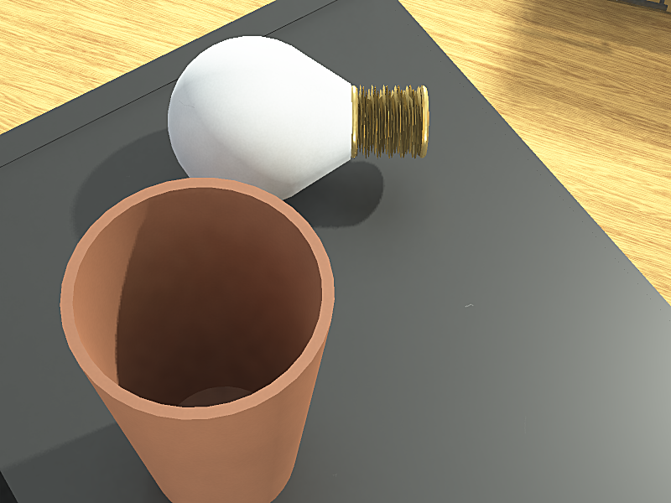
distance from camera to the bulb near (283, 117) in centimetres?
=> 39.4
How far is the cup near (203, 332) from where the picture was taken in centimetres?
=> 36.9
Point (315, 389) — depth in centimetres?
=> 40.3
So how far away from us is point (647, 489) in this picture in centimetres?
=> 38.8
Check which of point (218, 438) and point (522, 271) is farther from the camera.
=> point (522, 271)
